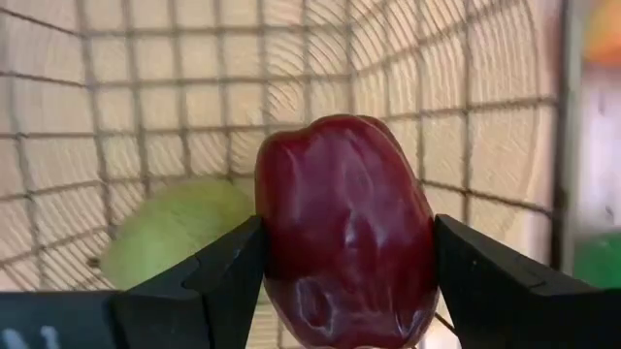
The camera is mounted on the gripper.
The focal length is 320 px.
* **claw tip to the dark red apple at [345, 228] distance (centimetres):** 1.9
